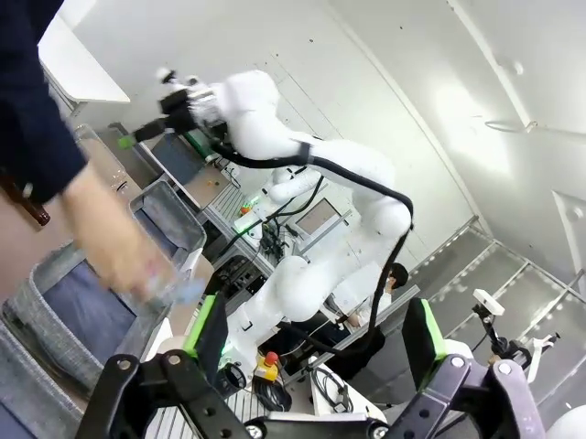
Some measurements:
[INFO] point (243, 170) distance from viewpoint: 102.1 in.
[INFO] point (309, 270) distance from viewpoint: 34.3 in.
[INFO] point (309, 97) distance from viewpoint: 122.4 in.
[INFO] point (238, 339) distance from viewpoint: 36.2 in.
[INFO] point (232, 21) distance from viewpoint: 106.8 in.
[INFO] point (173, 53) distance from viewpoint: 106.1 in.
